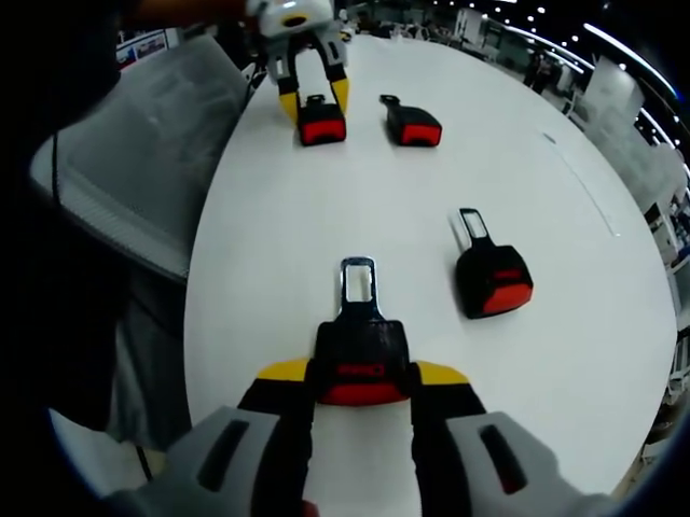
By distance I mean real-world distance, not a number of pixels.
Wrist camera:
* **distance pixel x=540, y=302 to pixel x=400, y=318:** 0.127 metres
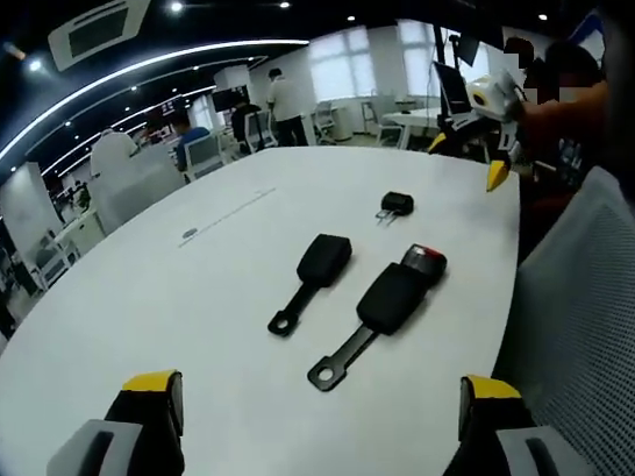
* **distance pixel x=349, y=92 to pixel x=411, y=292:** 4.906 metres
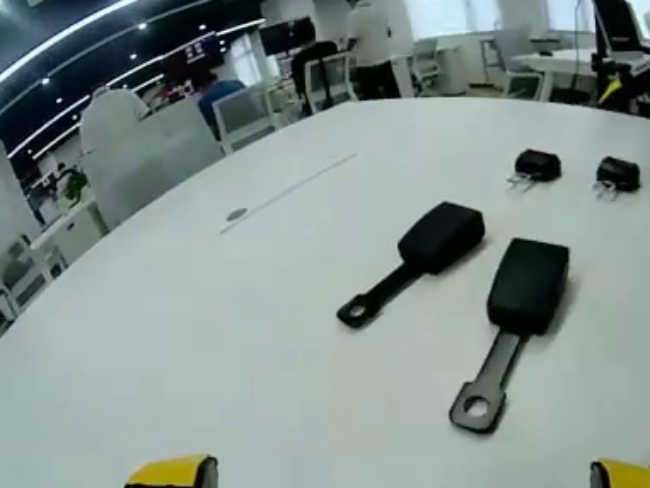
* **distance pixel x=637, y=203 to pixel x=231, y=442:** 0.441 metres
